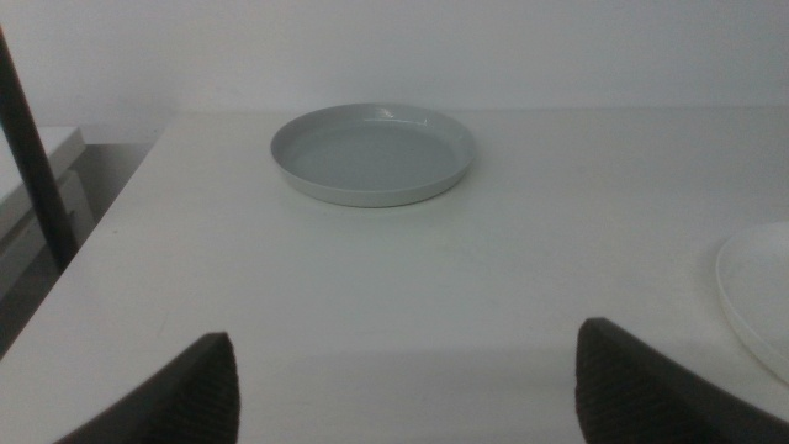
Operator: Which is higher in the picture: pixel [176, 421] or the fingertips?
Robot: the fingertips
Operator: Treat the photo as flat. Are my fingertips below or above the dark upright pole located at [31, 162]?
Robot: below
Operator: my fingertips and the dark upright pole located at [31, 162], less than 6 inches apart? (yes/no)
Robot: no
